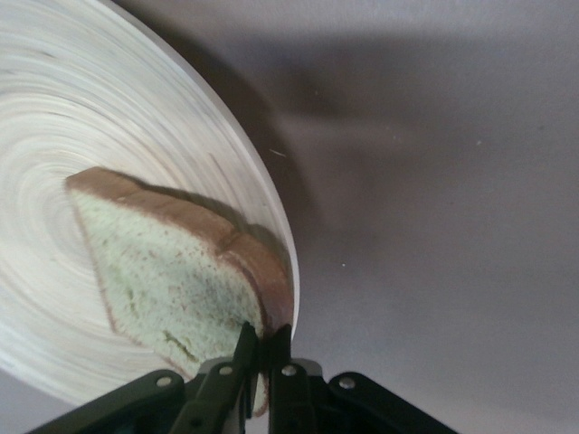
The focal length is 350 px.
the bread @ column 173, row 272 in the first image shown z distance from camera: 172 millimetres
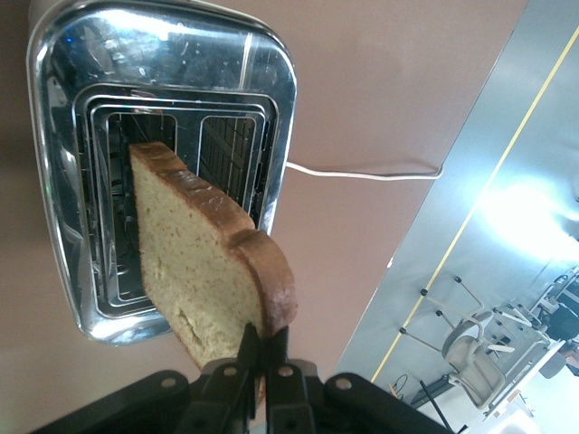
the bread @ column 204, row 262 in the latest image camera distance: 171 millimetres
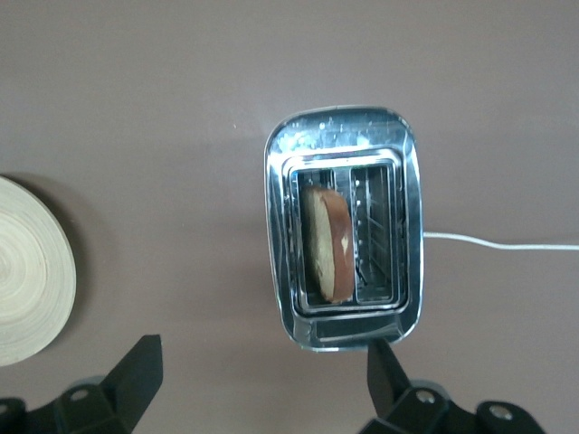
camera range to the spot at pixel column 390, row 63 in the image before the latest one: 503 millimetres
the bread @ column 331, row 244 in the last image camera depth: 304 millimetres
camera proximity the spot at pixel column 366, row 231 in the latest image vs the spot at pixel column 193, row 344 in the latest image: the spot at pixel column 366, row 231 in the latest image
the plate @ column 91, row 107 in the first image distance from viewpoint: 177 millimetres
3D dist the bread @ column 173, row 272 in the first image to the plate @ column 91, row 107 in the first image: 94 millimetres
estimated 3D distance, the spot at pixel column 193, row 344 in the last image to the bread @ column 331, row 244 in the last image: 370 millimetres
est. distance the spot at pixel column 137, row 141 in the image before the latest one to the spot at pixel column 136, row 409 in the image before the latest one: 162 millimetres
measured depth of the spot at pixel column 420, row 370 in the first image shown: 237 millimetres
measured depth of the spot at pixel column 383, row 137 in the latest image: 335 millimetres
